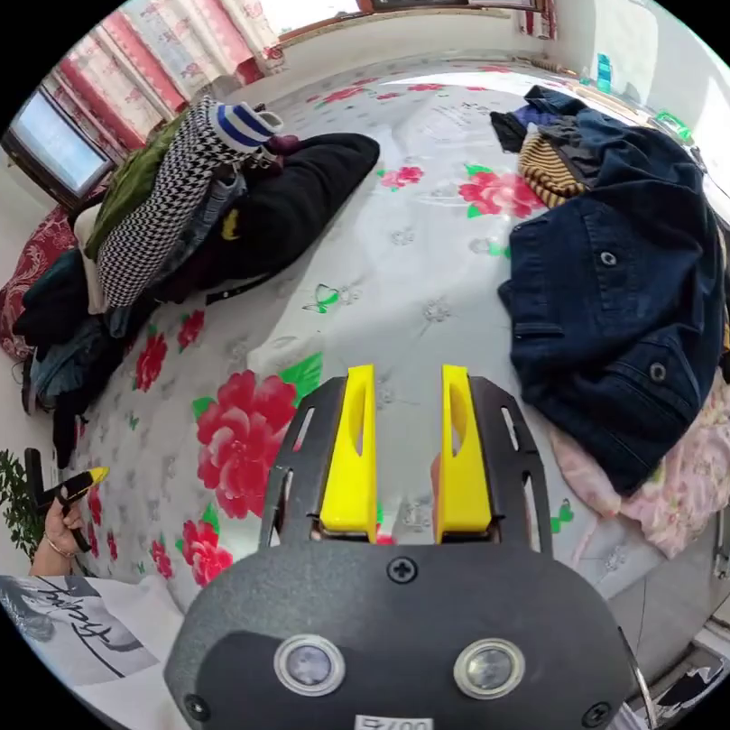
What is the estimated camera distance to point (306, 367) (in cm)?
32.6

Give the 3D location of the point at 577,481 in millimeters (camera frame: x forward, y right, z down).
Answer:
(179, 210, 117)

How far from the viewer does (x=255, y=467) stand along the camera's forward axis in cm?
30.7

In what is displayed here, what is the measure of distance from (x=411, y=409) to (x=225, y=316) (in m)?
0.363

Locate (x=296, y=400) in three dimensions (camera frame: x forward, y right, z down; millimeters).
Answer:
(316, -88, 44)

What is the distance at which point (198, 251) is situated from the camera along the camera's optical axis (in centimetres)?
35.8

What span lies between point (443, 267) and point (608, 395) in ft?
0.808

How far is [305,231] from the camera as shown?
35.2cm

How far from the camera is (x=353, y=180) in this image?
15.69 inches

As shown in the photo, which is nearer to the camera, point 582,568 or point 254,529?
point 582,568

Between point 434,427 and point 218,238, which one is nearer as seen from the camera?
point 434,427

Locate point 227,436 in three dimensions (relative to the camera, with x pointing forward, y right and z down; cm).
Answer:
(33.7, -20.3, 10.1)

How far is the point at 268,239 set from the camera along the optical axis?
1.082 feet

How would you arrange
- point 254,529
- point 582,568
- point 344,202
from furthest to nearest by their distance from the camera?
point 344,202 > point 254,529 > point 582,568

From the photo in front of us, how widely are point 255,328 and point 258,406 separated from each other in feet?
0.408

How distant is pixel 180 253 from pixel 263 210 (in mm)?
189

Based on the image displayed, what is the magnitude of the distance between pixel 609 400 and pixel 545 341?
86mm

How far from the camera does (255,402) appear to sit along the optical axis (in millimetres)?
337

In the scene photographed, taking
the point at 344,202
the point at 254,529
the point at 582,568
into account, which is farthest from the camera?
the point at 344,202

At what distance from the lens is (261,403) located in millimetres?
333

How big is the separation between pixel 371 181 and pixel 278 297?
28.6 cm

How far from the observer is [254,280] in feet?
1.378
